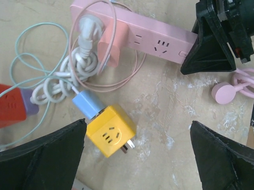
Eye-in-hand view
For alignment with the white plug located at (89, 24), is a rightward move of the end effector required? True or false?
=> false
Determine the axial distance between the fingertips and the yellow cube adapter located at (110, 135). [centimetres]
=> 4.5 cm
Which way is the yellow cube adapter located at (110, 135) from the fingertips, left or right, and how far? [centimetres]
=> 4.6 cm to the left
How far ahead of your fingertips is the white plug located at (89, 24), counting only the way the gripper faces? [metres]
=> 0.116 m
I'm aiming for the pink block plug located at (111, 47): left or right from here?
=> left
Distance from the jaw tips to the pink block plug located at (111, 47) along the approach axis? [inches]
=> 3.9 in
